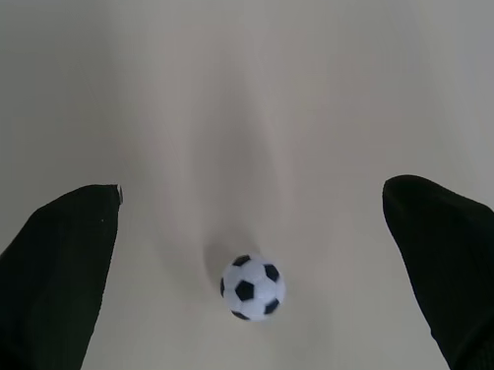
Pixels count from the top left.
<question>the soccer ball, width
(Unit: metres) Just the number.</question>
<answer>0.021</answer>
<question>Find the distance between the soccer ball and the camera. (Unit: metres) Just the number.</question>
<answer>0.137</answer>
